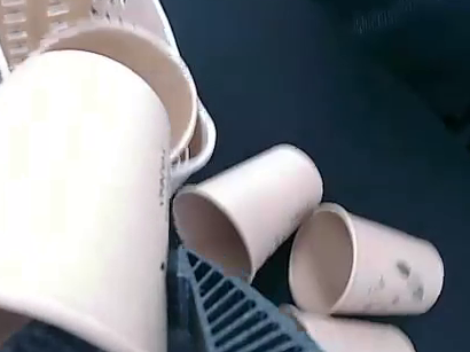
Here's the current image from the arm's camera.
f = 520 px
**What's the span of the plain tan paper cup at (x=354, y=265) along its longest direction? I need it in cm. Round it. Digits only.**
10

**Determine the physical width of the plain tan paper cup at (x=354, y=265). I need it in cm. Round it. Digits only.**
6

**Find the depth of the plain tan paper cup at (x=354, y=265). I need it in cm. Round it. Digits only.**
32

